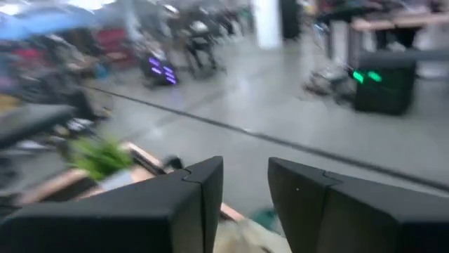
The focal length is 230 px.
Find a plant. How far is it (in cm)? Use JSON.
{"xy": [99, 157], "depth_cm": 50.8}
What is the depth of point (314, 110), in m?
2.61
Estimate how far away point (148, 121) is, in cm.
322.1
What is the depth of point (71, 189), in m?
0.62
